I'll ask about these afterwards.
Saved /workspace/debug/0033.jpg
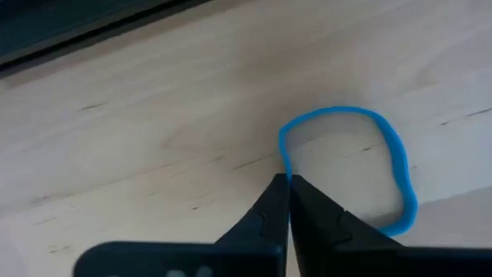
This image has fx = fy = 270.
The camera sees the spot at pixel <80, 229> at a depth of 11.0 centimetres.
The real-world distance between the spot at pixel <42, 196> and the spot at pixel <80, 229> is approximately 1.9 centimetres.
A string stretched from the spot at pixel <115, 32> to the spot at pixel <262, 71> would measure 5.1 centimetres.
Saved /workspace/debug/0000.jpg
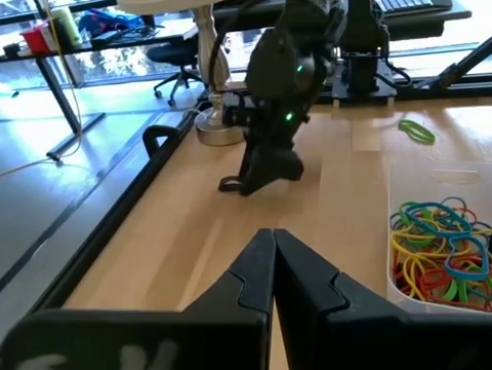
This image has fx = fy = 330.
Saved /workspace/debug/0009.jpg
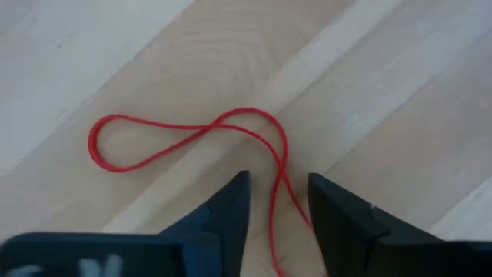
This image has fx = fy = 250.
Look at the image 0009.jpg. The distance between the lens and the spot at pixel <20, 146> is 9.8 centimetres.
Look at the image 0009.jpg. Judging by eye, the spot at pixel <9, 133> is 9.8 centimetres from the camera.
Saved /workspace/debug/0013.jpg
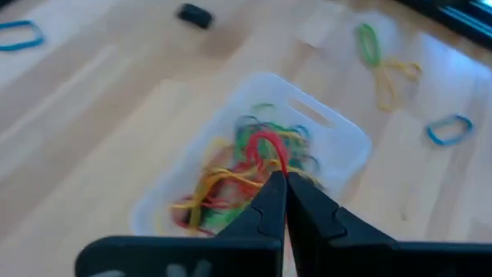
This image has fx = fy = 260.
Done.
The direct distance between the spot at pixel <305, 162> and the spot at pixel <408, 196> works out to 13.9 centimetres.
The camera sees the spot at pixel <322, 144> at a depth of 33.2 centimetres.
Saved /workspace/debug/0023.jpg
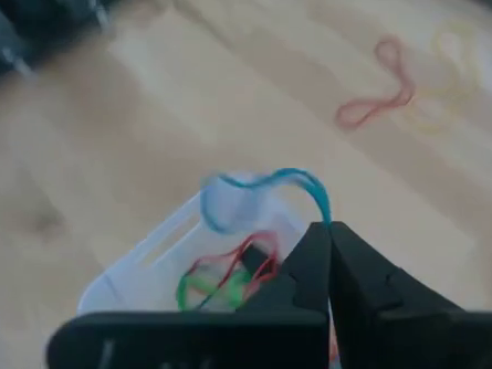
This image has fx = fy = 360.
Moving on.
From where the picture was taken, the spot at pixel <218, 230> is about 31.0 centimetres away.
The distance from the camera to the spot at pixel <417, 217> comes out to 28.8 centimetres.
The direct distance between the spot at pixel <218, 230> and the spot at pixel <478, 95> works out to 28.4 centimetres.
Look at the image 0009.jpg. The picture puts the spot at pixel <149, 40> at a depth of 9.4 centimetres.
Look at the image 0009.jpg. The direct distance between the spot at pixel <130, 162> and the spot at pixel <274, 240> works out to 6.4 centimetres.
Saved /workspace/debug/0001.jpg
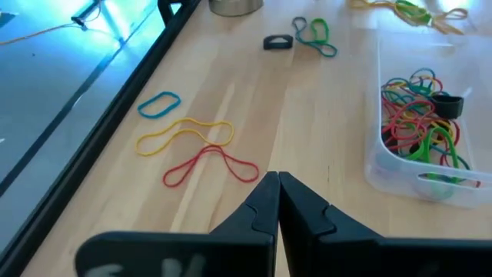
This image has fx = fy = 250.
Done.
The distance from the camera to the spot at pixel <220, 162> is 32.6 centimetres.
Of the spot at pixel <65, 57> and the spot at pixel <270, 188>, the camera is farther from the spot at pixel <65, 57>.
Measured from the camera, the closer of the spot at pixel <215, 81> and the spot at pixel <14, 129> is the spot at pixel <215, 81>.
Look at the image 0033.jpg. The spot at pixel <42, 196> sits 10.7 centimetres from the camera.
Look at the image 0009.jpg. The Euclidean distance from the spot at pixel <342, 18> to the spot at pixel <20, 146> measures 13.4 centimetres.
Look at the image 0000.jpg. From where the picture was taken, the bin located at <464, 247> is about 34.2 centimetres away.
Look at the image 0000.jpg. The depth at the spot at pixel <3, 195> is 271.8 centimetres.
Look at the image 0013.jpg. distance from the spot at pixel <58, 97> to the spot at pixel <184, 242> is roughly 36.7 centimetres
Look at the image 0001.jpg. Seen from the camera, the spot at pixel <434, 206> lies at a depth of 26.7 centimetres.
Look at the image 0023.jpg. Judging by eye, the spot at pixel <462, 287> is 25.8 centimetres from the camera.
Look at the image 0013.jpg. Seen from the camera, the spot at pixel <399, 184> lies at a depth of 32.0 centimetres.
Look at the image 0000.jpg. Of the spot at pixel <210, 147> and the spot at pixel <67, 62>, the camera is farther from the spot at pixel <67, 62>.
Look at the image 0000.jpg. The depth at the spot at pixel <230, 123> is 45.0 centimetres.
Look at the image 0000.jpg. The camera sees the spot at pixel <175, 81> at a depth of 370.3 centimetres.
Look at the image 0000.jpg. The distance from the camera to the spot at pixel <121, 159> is 288.0 centimetres.
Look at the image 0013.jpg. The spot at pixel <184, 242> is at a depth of 3.5 centimetres.
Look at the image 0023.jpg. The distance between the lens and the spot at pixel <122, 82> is 39.9 centimetres.
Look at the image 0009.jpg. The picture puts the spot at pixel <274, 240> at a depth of 9.6 centimetres.
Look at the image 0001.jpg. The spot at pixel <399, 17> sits 47.0 centimetres from the camera.
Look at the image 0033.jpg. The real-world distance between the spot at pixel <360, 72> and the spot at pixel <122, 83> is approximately 8.2 centimetres.
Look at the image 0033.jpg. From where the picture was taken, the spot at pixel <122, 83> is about 9.4 centimetres away.
